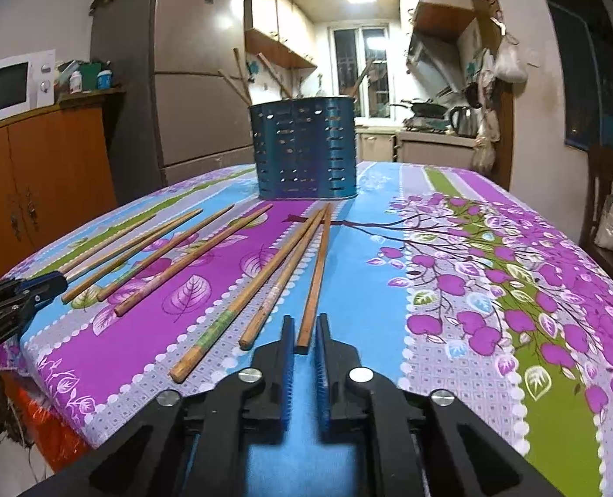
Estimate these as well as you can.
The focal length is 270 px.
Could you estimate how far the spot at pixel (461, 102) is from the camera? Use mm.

1651

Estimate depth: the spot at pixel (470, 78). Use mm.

1344

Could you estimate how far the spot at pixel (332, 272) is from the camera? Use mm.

186

